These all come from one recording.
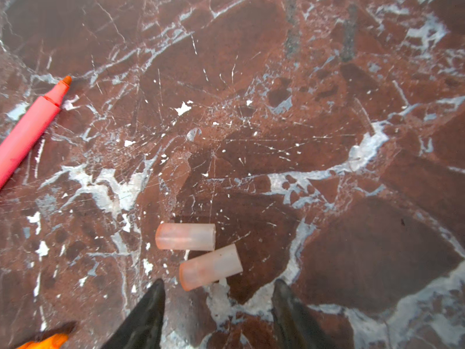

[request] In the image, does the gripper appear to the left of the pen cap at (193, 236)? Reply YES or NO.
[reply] NO
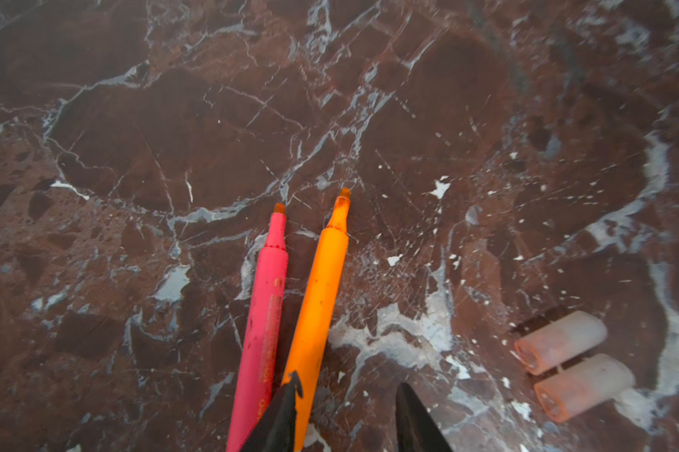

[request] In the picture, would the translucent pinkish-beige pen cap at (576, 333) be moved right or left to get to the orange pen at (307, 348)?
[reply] left
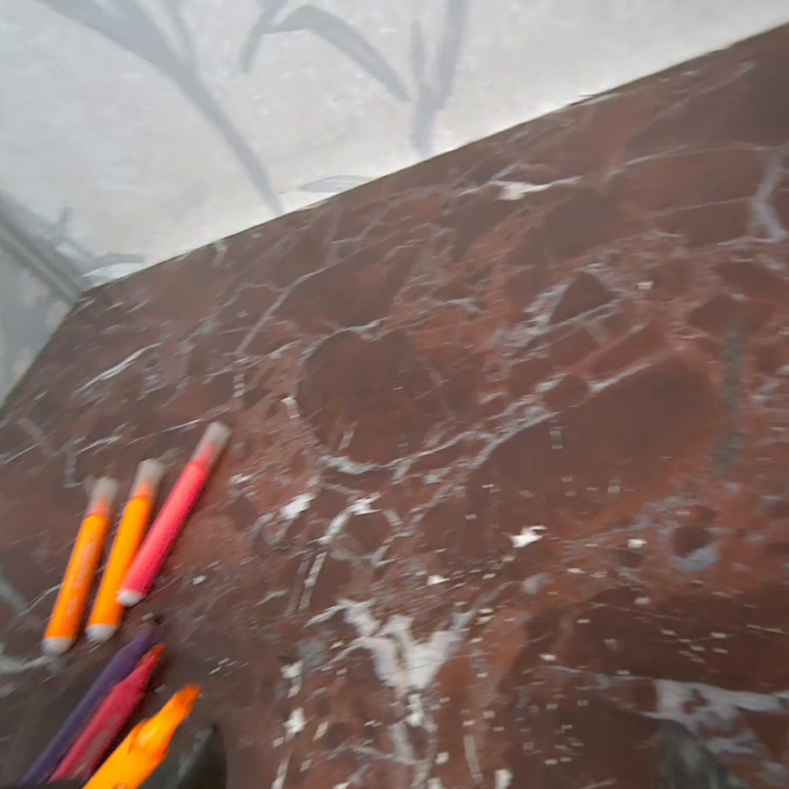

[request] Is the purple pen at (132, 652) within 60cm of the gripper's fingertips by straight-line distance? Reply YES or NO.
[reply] YES
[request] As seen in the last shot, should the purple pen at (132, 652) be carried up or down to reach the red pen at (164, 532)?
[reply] up
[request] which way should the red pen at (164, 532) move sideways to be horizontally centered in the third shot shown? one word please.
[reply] right
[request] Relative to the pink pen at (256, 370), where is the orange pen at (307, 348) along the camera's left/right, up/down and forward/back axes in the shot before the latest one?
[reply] right by 2.3cm; up by 0.8cm; forward by 0.3cm
